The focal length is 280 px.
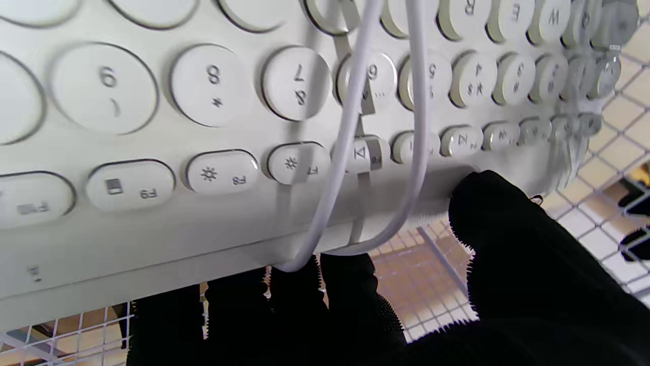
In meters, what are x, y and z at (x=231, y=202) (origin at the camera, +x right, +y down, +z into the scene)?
(-0.020, 0.004, 0.065)

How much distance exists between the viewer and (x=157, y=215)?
6.0 centimetres

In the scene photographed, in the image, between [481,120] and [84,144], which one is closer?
[84,144]

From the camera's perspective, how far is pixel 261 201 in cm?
6.7

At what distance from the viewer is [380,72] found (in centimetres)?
6.5

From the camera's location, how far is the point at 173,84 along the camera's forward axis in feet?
0.16

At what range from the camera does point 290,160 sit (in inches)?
2.59

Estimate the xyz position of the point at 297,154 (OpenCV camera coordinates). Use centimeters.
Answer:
(-0.4, -0.7, 6.6)

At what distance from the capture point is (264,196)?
67mm

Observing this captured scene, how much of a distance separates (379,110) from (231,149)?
0.04 metres

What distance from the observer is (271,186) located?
0.07 meters

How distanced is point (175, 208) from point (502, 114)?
0.318 feet

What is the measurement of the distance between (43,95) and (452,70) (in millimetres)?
87

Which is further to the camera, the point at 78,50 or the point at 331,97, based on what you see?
the point at 331,97

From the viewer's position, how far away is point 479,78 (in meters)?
0.07

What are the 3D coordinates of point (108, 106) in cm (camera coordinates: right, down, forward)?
(-3.6, -1.3, 4.7)

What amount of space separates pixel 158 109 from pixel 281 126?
0.02 meters

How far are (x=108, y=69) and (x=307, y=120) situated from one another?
3.8 centimetres

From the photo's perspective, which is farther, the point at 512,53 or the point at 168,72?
the point at 512,53

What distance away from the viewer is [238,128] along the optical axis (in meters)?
0.06
